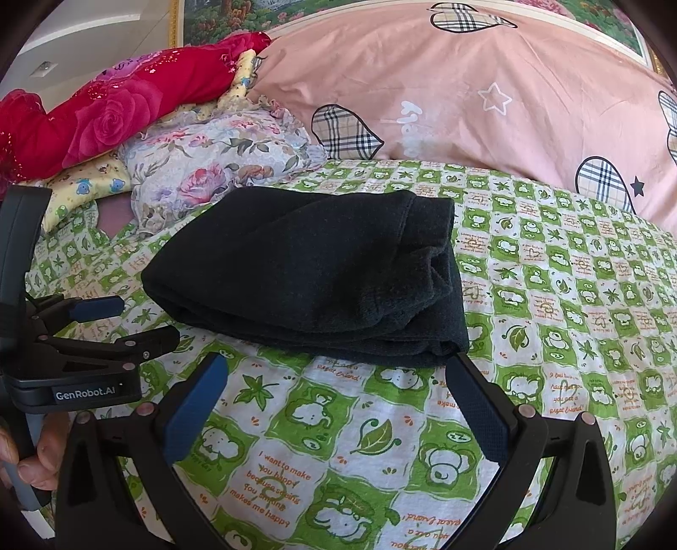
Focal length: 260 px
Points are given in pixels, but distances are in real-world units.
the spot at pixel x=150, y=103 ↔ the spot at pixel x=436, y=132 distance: 21.6 inches
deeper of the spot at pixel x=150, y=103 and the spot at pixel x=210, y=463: the spot at pixel x=150, y=103
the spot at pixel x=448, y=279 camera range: 5.6 inches
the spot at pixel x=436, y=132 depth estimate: 15.2 inches
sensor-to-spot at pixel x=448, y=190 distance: 13.5 inches
